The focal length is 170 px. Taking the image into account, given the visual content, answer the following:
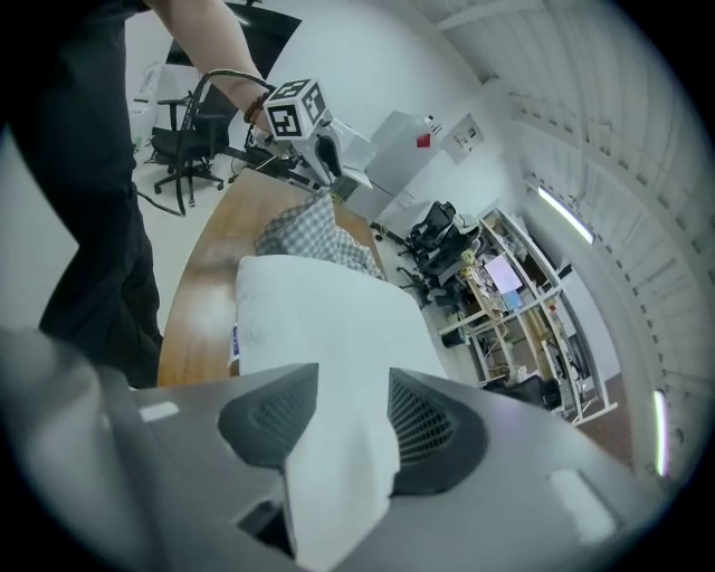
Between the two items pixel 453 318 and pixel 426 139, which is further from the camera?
pixel 453 318

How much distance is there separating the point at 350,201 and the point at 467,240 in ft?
4.224

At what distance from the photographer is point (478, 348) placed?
217.1cm

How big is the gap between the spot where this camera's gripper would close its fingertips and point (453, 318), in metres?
2.546

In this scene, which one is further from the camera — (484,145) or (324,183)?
(484,145)

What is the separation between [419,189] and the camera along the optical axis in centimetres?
203.0

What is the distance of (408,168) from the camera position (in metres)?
1.543

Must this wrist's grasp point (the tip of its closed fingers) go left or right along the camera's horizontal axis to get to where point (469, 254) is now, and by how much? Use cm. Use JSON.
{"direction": "right", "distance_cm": 115.8}

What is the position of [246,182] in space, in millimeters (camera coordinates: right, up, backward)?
(-369, 333, -450)

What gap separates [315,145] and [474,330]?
2.843m

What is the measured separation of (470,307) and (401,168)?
2426mm

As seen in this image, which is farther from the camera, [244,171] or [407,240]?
[407,240]

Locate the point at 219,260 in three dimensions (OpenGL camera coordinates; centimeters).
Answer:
(-27.9, 4.7, -28.4)

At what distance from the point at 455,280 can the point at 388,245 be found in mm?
1102

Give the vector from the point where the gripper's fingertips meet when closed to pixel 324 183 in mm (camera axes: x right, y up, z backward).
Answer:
(-59, 244, -188)

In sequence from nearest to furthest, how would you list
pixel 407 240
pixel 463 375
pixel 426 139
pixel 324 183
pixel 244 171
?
pixel 324 183 < pixel 244 171 < pixel 426 139 < pixel 463 375 < pixel 407 240

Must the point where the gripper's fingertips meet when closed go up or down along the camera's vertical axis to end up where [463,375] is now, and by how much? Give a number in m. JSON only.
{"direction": "down", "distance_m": 1.096}

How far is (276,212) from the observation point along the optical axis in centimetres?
46.1

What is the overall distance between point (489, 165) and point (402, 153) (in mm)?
1496

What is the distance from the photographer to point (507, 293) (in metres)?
1.785

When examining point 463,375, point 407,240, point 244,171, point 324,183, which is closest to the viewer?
point 324,183

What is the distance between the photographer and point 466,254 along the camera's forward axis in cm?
161.1

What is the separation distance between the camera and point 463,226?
57.74 inches

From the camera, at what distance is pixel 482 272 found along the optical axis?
2143 millimetres

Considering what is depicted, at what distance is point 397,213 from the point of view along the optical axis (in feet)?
7.554

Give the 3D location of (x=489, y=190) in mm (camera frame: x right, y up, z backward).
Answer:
(2038, 1472, -2088)

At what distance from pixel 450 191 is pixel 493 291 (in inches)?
58.91
